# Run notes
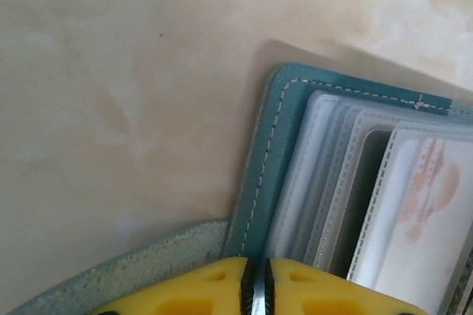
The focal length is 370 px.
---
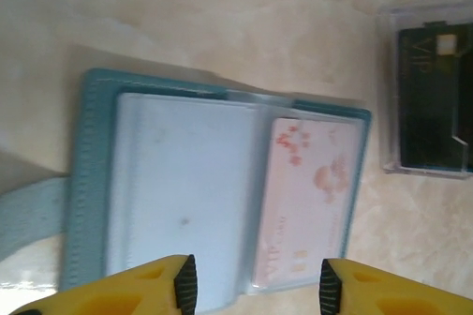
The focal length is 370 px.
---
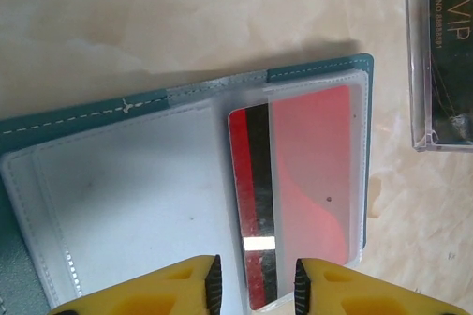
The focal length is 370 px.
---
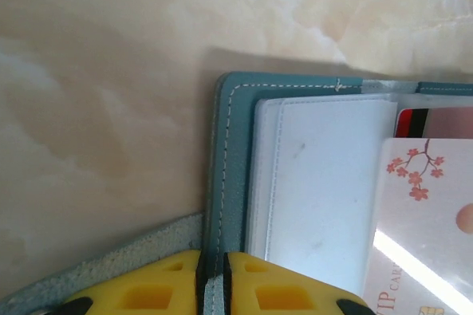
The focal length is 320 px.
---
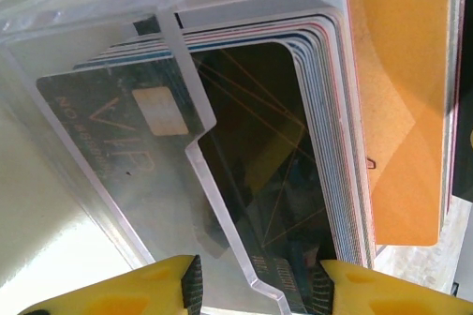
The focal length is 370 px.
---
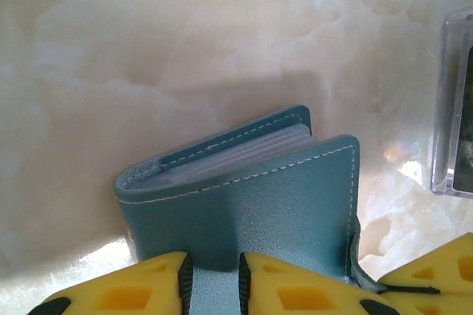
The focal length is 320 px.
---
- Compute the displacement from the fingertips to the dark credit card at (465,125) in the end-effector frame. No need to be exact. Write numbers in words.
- right five inches, up zero inches, forward four inches
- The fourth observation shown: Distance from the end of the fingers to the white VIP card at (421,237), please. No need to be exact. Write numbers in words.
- four inches
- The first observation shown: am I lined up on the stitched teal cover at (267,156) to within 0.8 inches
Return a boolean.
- false
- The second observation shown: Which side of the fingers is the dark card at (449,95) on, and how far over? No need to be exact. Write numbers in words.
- right four inches
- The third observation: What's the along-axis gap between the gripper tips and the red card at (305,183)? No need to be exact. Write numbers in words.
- two inches
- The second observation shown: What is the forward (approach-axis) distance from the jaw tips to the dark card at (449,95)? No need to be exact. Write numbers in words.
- five inches
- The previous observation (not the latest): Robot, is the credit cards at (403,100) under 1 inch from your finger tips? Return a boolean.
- false
